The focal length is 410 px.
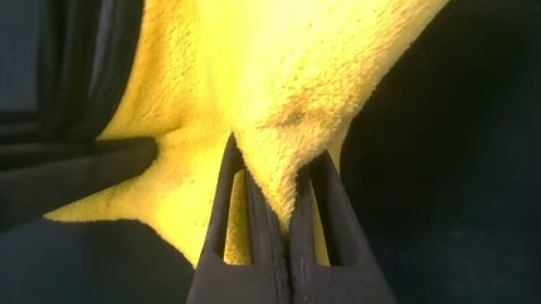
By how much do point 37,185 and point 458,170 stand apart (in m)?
0.157

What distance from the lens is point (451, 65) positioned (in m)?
0.170

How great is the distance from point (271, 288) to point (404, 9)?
7.0cm

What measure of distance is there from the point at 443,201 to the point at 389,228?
0.023 m

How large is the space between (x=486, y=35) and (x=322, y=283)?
0.438 ft

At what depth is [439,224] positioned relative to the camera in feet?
0.543

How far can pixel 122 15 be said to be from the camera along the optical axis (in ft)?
0.409

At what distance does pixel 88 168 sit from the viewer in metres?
0.148

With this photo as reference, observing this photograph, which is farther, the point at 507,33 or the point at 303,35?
the point at 507,33

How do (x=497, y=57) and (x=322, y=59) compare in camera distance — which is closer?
(x=322, y=59)

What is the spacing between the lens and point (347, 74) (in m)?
0.104

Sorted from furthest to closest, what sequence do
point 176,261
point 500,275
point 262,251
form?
point 176,261
point 500,275
point 262,251

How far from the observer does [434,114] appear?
0.556 feet

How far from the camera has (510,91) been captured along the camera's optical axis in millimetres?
163

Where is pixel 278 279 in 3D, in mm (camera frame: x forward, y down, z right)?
(85, 26, 2)

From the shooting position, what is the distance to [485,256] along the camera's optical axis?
0.160 meters

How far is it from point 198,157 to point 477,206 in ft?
0.361

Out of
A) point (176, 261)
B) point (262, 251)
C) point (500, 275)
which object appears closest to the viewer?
point (262, 251)

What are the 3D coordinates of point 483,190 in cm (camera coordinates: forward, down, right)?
(16.2, 1.5, 8.1)

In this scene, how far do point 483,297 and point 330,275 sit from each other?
0.344 feet

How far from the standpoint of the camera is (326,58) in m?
0.102

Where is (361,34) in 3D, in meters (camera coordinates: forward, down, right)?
(0.100, -0.028, 0.022)

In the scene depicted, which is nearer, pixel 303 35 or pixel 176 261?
pixel 303 35
